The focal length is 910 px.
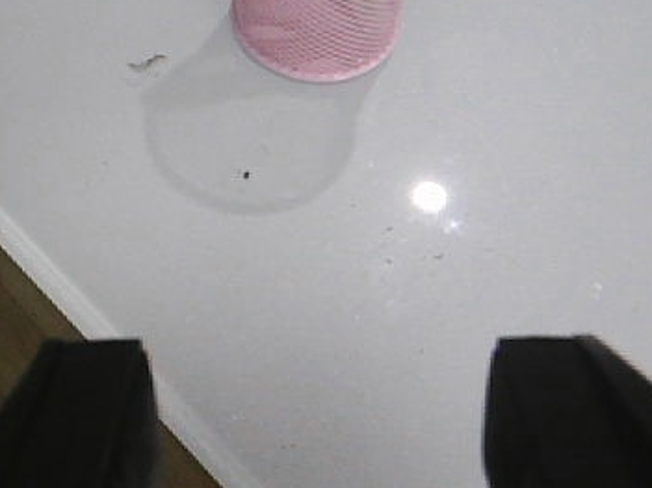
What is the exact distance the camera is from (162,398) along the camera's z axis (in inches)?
13.55

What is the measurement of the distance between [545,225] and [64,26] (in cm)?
23.8

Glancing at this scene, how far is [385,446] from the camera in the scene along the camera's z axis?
1.130 feet

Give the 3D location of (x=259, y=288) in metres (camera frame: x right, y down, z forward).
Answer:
(-0.027, 0.018, 0.368)

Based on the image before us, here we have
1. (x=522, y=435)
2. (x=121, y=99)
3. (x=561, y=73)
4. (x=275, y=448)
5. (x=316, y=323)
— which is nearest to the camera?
(x=522, y=435)

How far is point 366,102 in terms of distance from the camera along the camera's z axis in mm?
418

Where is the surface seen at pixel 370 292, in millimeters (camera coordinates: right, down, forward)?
(18, 19, 373)

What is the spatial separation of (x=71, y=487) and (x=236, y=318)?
275 millimetres

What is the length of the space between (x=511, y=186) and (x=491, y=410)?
0.299 metres

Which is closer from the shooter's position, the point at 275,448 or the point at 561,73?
the point at 275,448

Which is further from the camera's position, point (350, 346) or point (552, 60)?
point (552, 60)

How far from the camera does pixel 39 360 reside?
4.24 inches

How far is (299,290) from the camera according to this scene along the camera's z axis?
37.0 centimetres

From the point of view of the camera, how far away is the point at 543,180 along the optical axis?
40.7 centimetres

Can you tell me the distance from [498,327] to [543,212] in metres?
0.060

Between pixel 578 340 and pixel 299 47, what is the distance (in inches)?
12.17

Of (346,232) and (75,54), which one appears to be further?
(75,54)

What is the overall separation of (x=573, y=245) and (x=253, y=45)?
16.8cm

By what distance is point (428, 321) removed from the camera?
369mm

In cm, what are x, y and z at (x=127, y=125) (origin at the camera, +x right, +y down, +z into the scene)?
(-8.8, -5.2, 39.9)

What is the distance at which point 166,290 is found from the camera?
364mm

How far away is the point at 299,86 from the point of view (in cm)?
41.8

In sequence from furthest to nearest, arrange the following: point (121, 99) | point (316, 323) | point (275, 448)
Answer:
point (121, 99), point (316, 323), point (275, 448)
